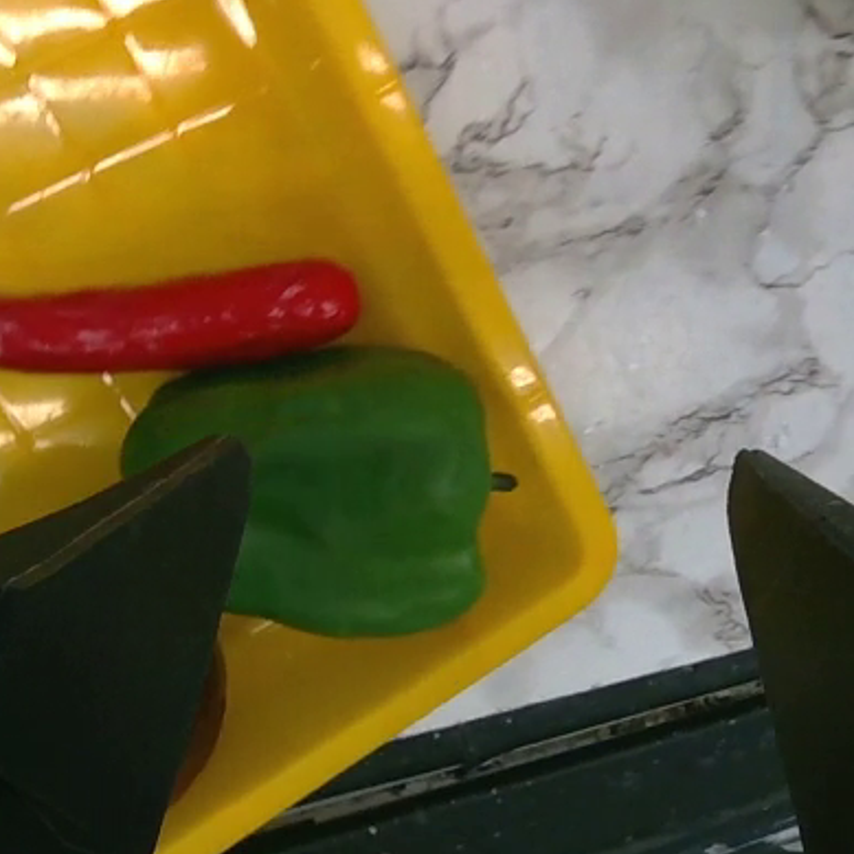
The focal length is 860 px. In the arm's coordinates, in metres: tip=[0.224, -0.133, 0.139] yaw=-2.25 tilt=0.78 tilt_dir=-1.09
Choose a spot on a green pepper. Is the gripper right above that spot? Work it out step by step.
Green pepper: pixel (363, 437)
Spot straight below the gripper: (398, 403)
Error right in the picture ≈ -0.009 m
Error up in the picture ≈ -0.007 m
Picture right, in the arm's axes = (cos(yaw), sin(yaw)) = (cos(-2.25), sin(-2.25)) = (-0.628, -0.778)
Picture up, in the arm's axes = (-sin(yaw), cos(yaw)) = (0.778, -0.628)
Move = error right × picture right + error up × picture up = -0.009 × (-0.628, -0.778) + (-0.007) × (0.778, -0.628) = (0.000, 0.011) m
New position = tip + move = (0.224, -0.133) + (0.000, 0.011) = (0.224, -0.122) m
Length of the move = √(0.000² + 0.011²) = 0.011 m
Lined up (within 0.02 m)? 0.011 < 0.02, so yes
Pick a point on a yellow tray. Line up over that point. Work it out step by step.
Yellow tray: pixel (99, 64)
Spot straight below the gripper: (398, 403)
Error right in the picture ≈ -0.062 m
Error up in the picture ≈ 0.083 m
Picture right, in the arm's axes = (cos(yaw), sin(yaw)) = (cos(-2.25), sin(-2.25)) = (-0.628, -0.778)
Picture up, in the arm's axes = (-sin(yaw), cos(yaw)) = (0.778, -0.628)
Move = error right × picture right + error up × picture up = -0.062 × (-0.628, -0.778) + 0.083 × (0.778, -0.628) = (0.104, -0.004) m
New position = tip + move = (0.224, -0.133) + (0.104, -0.004) = (0.328, -0.137) m
Length of the move = √(0.104² + (-0.004)²) = 0.104 m
Lined up before the move (within 0.02 m)? 0.104 ≥ 0.02, so no
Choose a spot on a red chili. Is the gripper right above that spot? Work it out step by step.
Red chili: pixel (260, 312)
Spot straight below the gripper: (398, 403)
Error right in the picture ≈ -0.027 m
Error up in the picture ≈ 0.019 m
Picture right, in the arm's axes = (cos(yaw), sin(yaw)) = (cos(-2.25), sin(-2.25)) = (-0.628, -0.778)
Picture up, in the arm's axes = (-sin(yaw), cos(yaw)) = (0.778, -0.628)
Move = error right × picture right + error up × picture up = -0.027 × (-0.628, -0.778) + 0.019 × (0.778, -0.628) = (0.032, 0.009) m
New position = tip + move = (0.224, -0.133) + (0.032, 0.009) = (0.256, -0.124) m
Length of the move = √(0.032² + 0.009²) = 0.033 m
Lined up (within 0.02 m)? 0.033 ≥ 0.02, so no
